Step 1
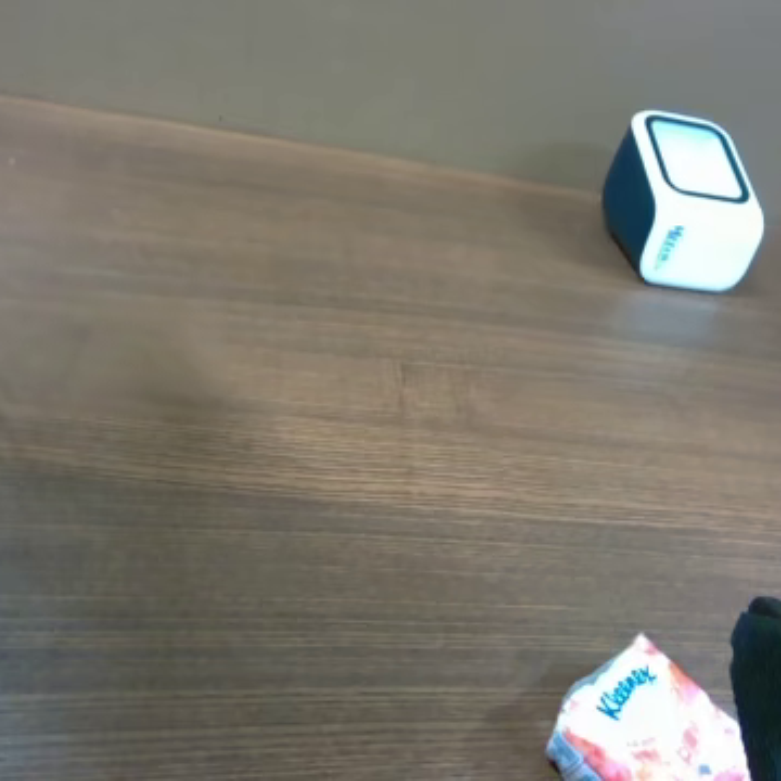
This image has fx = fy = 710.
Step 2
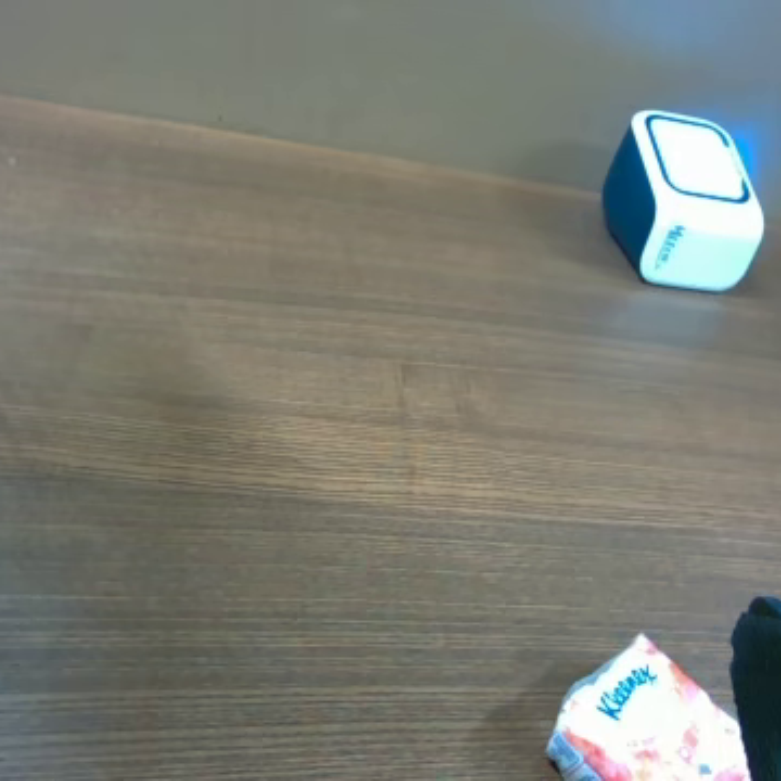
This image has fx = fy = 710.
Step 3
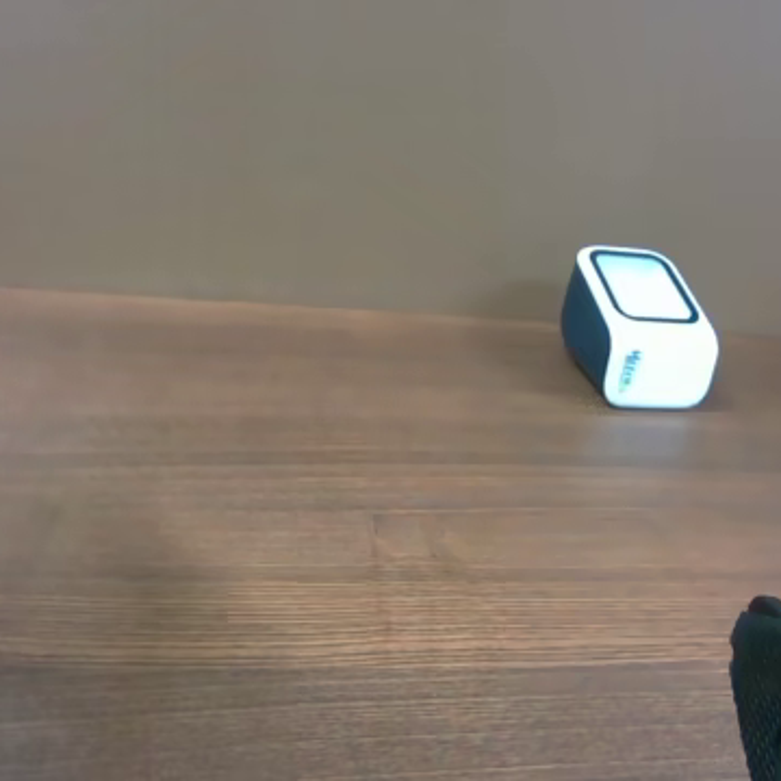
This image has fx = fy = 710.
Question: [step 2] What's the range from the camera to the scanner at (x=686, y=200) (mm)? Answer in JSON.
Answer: {"answer_mm": 492}

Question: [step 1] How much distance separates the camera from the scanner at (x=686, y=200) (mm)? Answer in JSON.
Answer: {"answer_mm": 492}

